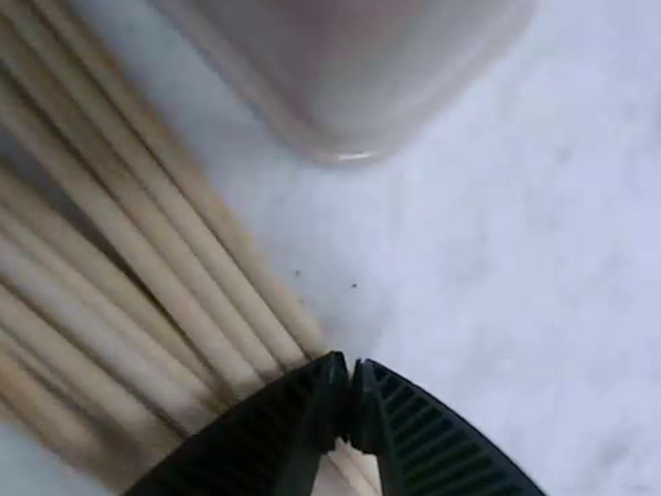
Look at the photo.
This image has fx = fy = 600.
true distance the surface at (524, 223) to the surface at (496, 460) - 6.3 centimeters
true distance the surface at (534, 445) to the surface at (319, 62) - 10.0 centimeters
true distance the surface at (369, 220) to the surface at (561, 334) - 5.3 centimeters
